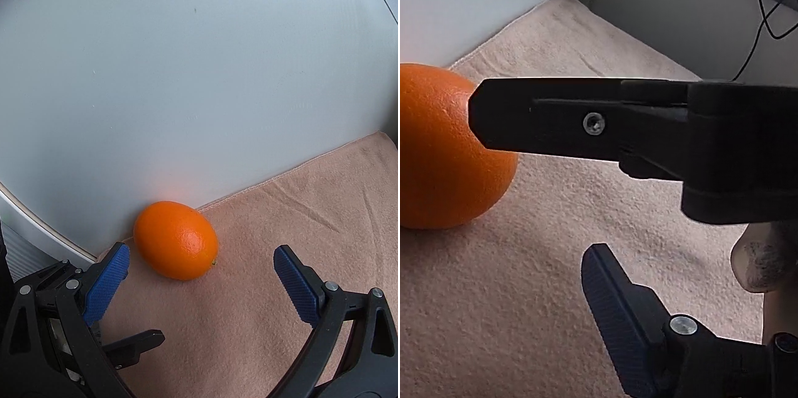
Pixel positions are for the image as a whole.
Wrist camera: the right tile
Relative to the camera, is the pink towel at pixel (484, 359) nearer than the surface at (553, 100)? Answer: No
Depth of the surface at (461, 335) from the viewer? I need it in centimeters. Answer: 12.8 cm
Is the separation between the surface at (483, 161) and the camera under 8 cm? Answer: No
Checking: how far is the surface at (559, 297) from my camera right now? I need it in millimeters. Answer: 161 mm
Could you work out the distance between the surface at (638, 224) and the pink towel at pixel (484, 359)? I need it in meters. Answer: 0.117 m
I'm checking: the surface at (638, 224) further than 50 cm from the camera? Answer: No
